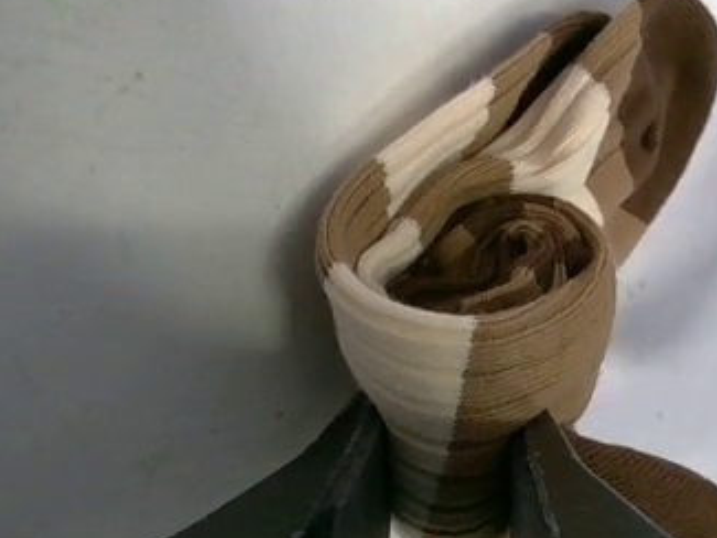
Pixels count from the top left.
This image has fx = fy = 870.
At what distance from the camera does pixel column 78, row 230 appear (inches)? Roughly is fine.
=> It's about 4 inches away.
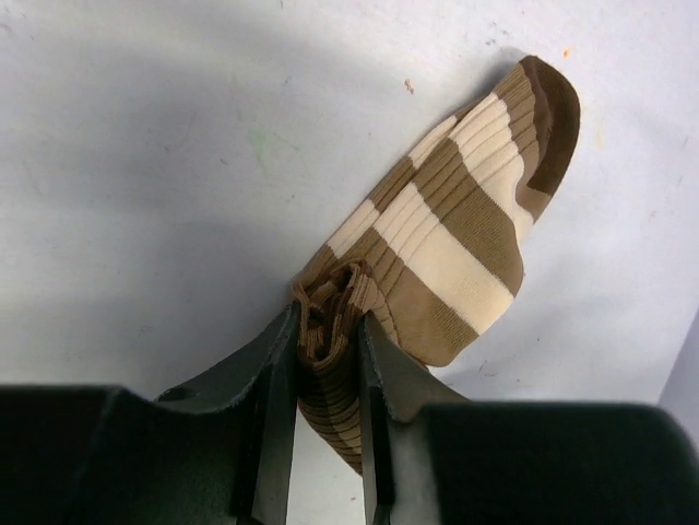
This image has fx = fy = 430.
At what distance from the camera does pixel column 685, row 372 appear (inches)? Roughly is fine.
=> It's about 24 inches away.
